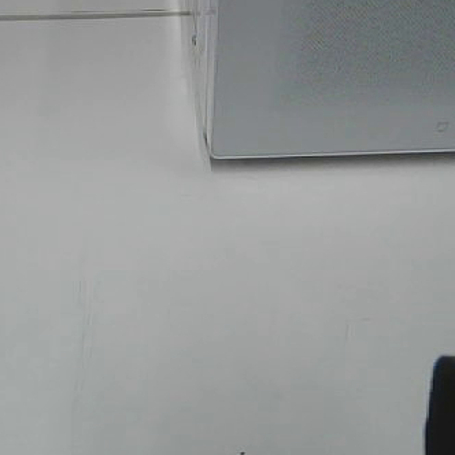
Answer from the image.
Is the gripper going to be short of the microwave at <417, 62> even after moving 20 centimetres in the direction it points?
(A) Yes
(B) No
(A)
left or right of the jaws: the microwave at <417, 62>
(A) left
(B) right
(B)
